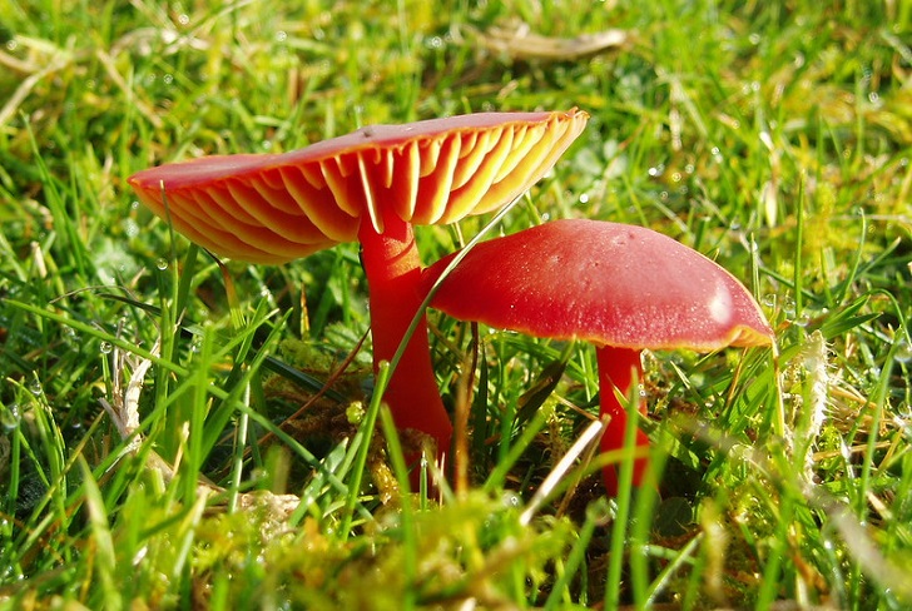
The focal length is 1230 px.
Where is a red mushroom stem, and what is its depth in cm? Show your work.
Pixel: (396, 322)
Endpoints: (386, 214), (439, 457)
Span in pixels = √((439 − 386)² + (457 − 214)²) = 249 px
True span ≈ 2.5 cm
Distance = focal length × true span / span in pixels = 1230 × 2.5 / 249 = 12.3 cm
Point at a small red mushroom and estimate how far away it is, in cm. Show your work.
Pixel: (366, 214)
Endpoints: (144, 203), (580, 132)
Span in pixels = √((580 − 144)² + (203 − 132)²) = 442 px
True span ≈ 4.2 cm
Distance = focal length × true span / span in pixels = 1230 × 4.2 / 442 = 11.7 cm
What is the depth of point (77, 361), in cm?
13.8
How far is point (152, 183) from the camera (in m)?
0.112
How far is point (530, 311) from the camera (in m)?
0.106
